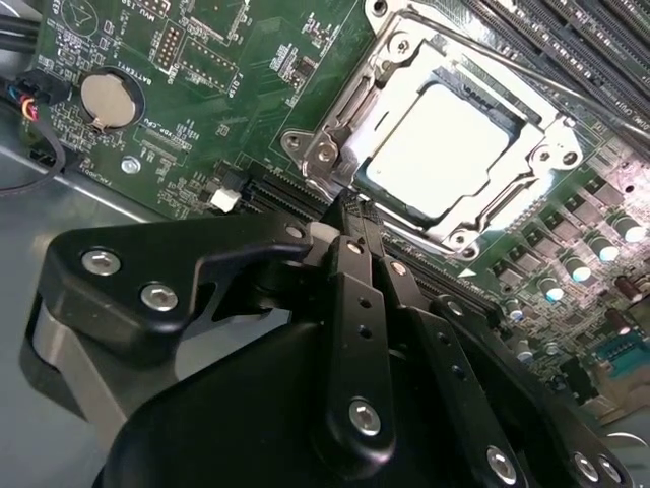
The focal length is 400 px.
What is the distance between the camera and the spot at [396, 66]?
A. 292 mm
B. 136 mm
B.
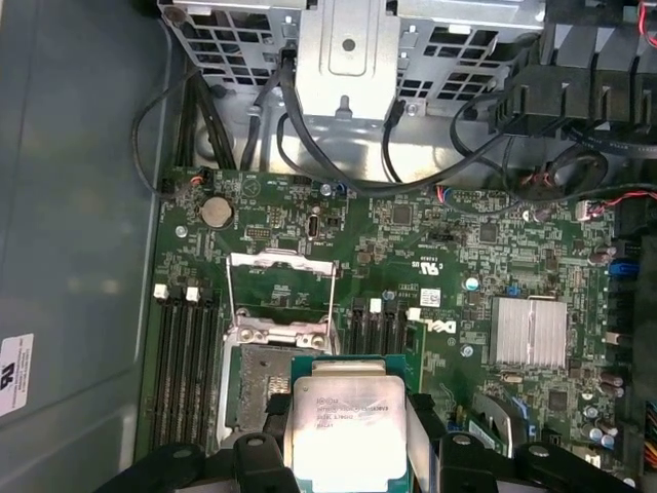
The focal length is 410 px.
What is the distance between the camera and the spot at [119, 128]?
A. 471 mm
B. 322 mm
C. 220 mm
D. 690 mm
C.
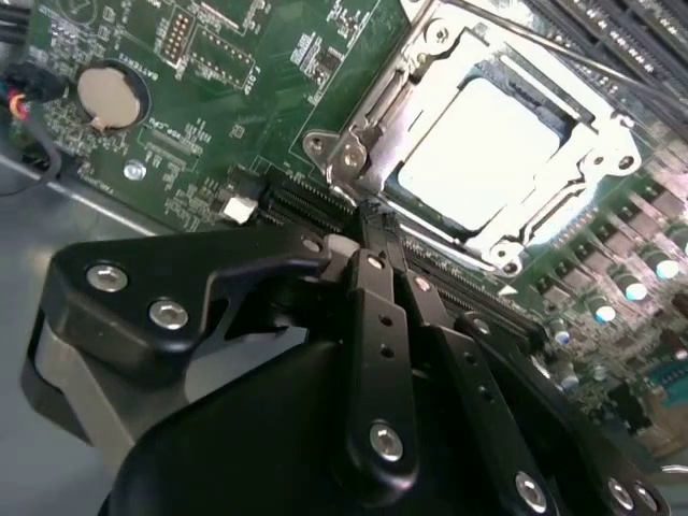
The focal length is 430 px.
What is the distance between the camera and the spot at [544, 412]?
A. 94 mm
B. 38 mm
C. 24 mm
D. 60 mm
A.
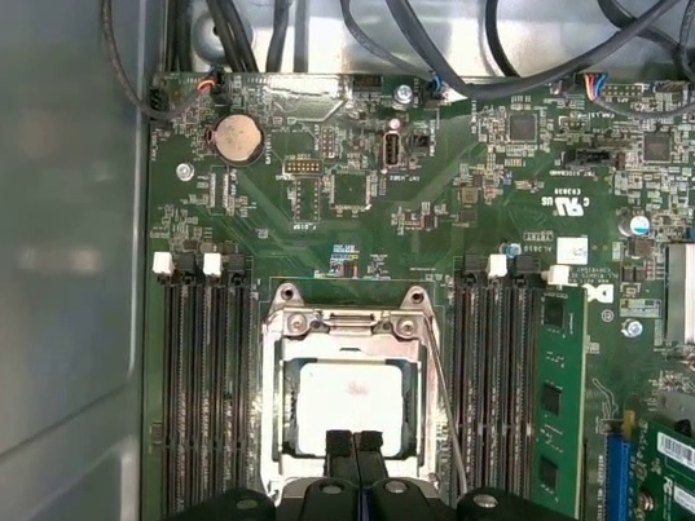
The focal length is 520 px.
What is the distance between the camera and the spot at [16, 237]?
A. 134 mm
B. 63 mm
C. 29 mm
A.
